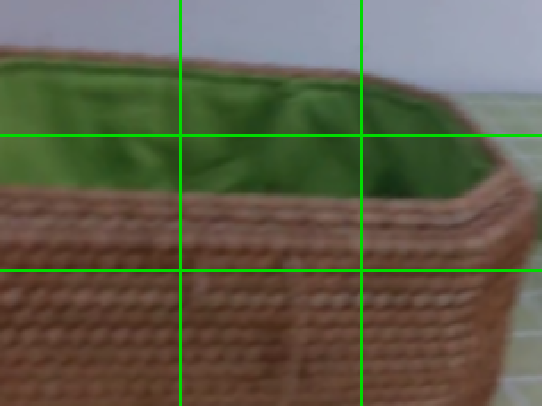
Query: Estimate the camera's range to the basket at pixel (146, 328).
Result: about 12.0 inches
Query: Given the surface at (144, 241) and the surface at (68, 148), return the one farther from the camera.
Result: the surface at (68, 148)
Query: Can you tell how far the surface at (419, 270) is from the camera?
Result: about 12.6 inches
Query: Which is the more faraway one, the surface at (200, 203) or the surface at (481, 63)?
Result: the surface at (481, 63)
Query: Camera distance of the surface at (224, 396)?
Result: about 12.7 inches
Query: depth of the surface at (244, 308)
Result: about 12.2 inches
